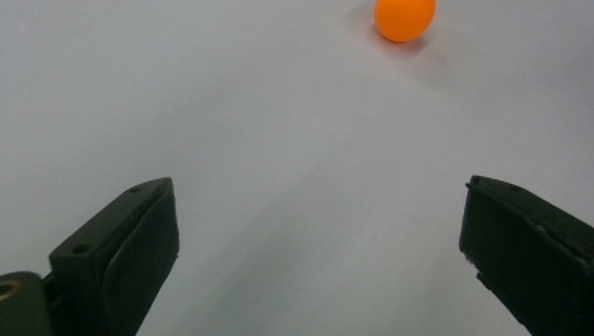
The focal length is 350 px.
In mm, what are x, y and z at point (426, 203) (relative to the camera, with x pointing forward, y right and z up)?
(184, 69, -19)

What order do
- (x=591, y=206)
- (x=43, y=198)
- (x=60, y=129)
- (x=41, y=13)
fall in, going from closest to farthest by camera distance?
(x=43, y=198) < (x=60, y=129) < (x=591, y=206) < (x=41, y=13)

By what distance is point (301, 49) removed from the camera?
0.766 ft

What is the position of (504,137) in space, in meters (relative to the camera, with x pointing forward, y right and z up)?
(0.217, 0.129, 0.019)

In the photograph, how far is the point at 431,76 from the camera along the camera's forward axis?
0.775 feet

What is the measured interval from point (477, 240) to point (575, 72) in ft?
0.852

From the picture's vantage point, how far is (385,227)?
0.174 metres

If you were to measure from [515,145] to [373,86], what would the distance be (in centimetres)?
9.4

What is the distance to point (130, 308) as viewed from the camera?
67 millimetres

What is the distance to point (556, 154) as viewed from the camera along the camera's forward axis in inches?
8.47

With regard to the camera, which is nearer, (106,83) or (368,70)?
(106,83)

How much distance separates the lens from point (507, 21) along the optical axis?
11.12 inches

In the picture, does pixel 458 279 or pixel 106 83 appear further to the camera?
pixel 106 83

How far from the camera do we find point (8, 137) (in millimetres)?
171

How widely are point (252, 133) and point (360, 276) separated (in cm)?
9.4

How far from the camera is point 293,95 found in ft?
0.693

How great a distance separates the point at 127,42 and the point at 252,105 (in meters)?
0.094

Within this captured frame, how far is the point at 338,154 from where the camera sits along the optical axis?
193 millimetres

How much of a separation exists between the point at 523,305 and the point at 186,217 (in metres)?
0.136

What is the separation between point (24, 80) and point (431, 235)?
0.239 metres

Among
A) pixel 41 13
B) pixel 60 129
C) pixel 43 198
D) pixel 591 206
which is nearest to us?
pixel 43 198

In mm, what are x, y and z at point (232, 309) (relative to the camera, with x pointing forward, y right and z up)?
(144, -28, -60)

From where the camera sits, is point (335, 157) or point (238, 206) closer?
point (238, 206)
